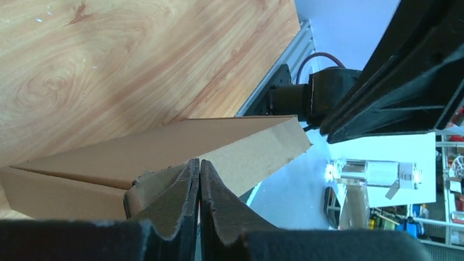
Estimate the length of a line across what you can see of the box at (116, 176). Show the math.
Physical size ≈ 23.0 cm
Edges: (8, 199), (307, 138)
Apparent size = √((307 - 8)² + (199 - 138)²) = 305 px
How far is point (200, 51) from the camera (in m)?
0.379
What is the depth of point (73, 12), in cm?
24.5
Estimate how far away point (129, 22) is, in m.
0.291
